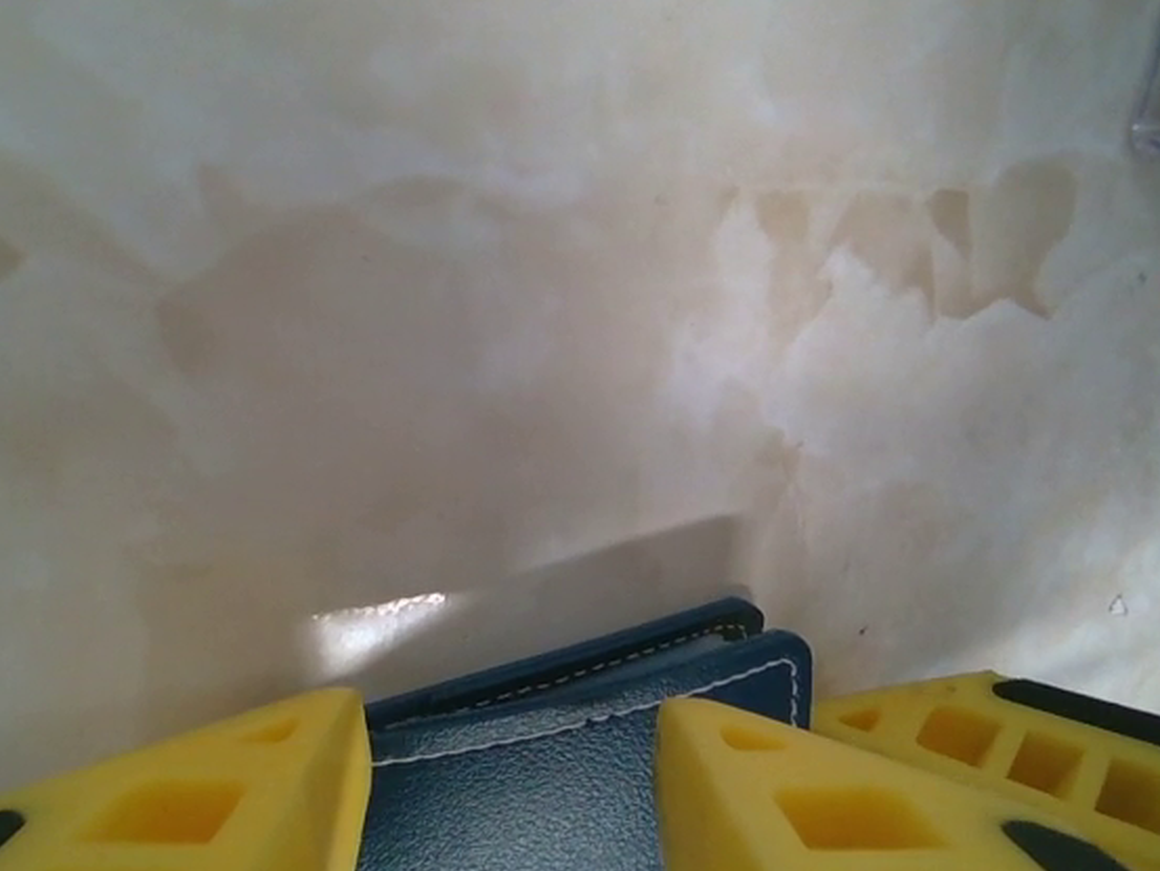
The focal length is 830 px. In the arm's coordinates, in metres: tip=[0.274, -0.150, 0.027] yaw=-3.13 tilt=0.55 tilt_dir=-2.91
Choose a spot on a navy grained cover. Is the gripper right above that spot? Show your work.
Navy grained cover: at (512, 804)
Where the gripper would land: (466, 686)
Error right in the image ≈ 0.004 m
Error up in the image ≈ -0.016 m
Image right, in the arm's axes = (cos(yaw), sin(yaw)) = (cos(-3.13), sin(-3.13)) = (-1.000, -0.012)
Image up, in the arm's axes = (-sin(yaw), cos(yaw)) = (0.012, -1.000)
Move = error right × image right + error up × image up = 0.004 × (-1.000, -0.012) + (-0.016) × (0.012, -1.000) = (-0.004, 0.016) m
Goal = tip + move = (0.274, -0.150) + (-0.004, 0.016) = (0.270, -0.134) m
Length of the move = √((-0.004)² + 0.016²) = 0.016 m
Lined up (within 0.02 m)? 0.016 < 0.02, so yes
